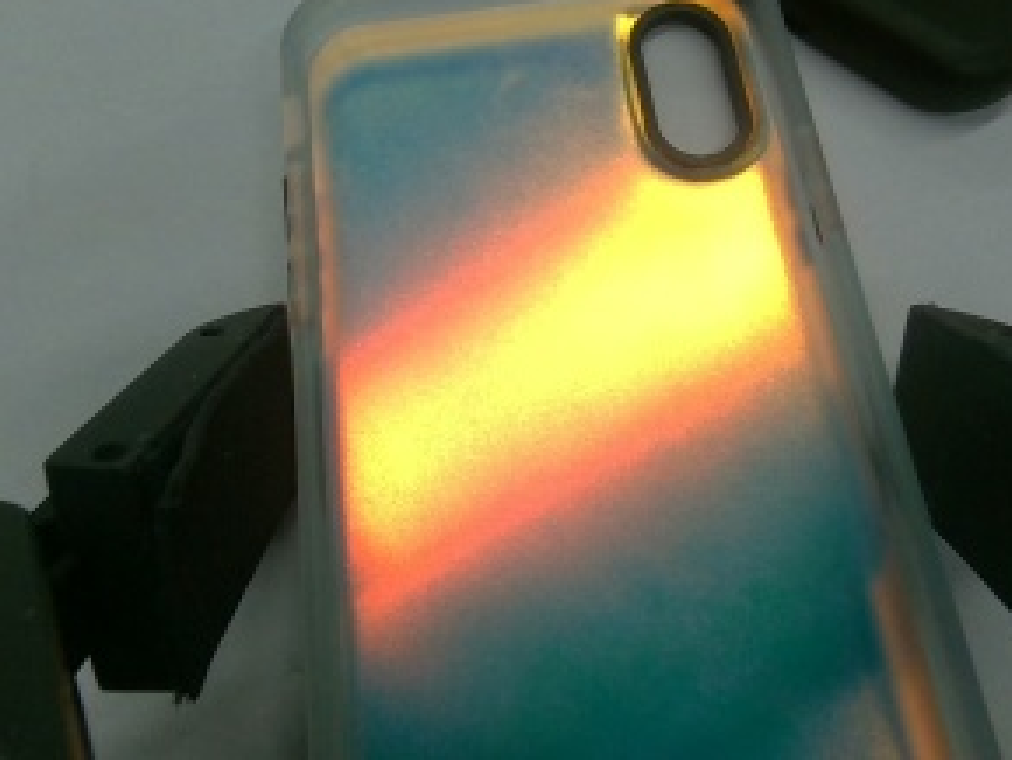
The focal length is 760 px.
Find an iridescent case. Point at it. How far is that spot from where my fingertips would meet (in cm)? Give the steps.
Where the fingertips would meet: pixel (582, 353), depth ~ 11.2 cm
Iridescent case: pixel (562, 429), depth ~ 8.5 cm
Ahead = object depth - fingertip depth = 8.5 - 11.2 = -2.7 cm
Right of the fingertips ~ -0.5 cm
Down from the fingertips ~ 0.8 cm
Distance = sqrt(ahead**2 + right**2 + down**2) = sqrt((-2.7)**2 + (-0.5)**2 + 0.8**2) = 2.9 cm
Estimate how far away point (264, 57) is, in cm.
12.2
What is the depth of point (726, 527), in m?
0.081
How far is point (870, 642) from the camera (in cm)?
7.7
